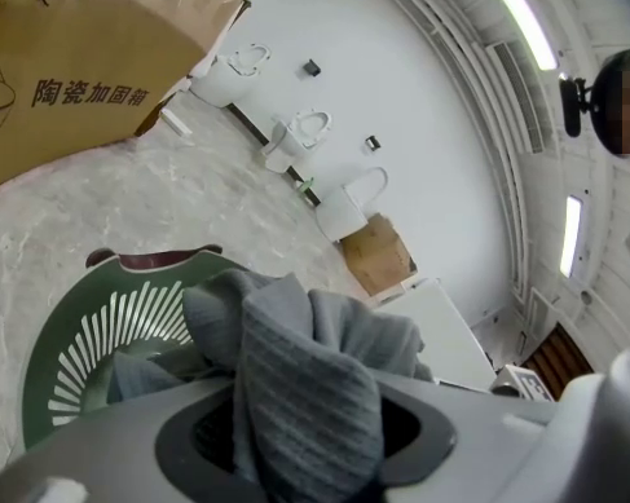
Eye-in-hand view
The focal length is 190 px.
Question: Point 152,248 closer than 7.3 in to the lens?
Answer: nope

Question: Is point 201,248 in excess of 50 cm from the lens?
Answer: nope

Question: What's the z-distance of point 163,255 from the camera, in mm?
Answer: 194 mm

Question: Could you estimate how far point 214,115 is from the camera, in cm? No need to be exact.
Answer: 142 cm

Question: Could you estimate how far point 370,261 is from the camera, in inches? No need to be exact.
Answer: 80 in

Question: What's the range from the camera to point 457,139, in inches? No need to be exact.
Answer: 81 in

